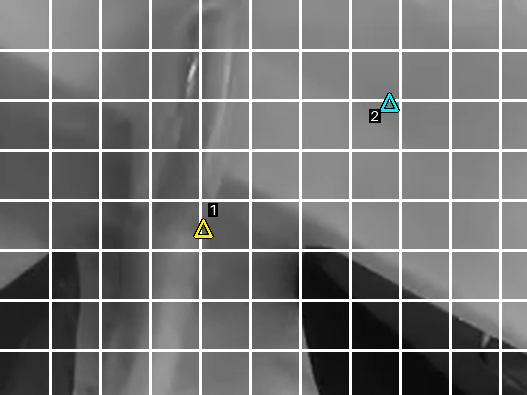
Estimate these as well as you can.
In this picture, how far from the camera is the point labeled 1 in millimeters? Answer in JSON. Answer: {"result_mm": 100}
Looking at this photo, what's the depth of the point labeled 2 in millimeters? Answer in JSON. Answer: {"result_mm": 107}
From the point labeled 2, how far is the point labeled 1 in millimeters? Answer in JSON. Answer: {"result_mm": 34}
